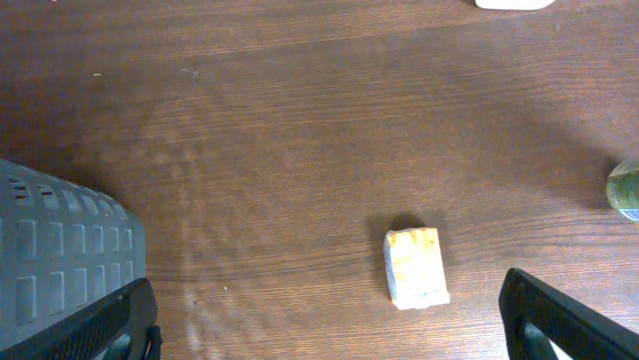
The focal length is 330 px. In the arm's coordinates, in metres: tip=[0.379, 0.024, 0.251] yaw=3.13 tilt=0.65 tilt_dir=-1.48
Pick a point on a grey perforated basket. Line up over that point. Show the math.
Grey perforated basket: at (72, 236)
Going straight down, the gripper lands at: (337, 258)
Gap right in the image ≈ -0.195 m
Gap up in the image ≈ 0.017 m
Image right, in the arm's axes = (cos(yaw), sin(yaw)) = (cos(3.13), sin(3.13)) = (-1.000, 0.012)
Image up, in the arm's axes = (-sin(yaw), cos(yaw)) = (-0.012, -1.000)
Move = gap right × image right + gap up × image up = -0.195 × (-1.000, 0.012) + 0.017 × (-0.012, -1.000) = (0.195, -0.019) m
Goal = tip + move = (0.379, 0.024) + (0.195, -0.019) = (0.574, 0.005) m
Distance to move = √(0.195² + (-0.019)²) = 0.196 m
Lined up before moving (within 0.02 m)? 0.196 ≥ 0.02, so no
